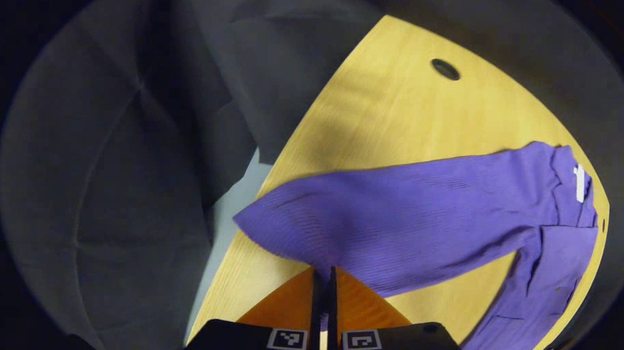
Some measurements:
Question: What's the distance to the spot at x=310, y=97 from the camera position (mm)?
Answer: 609 millimetres

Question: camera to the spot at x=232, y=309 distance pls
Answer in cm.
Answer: 15.5 centimetres

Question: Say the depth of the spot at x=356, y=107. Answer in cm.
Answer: 23.5 centimetres

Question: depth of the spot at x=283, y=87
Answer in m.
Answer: 0.570 metres

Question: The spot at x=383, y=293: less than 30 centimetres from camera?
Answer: yes

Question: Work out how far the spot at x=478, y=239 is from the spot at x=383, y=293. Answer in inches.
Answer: 5.3 inches

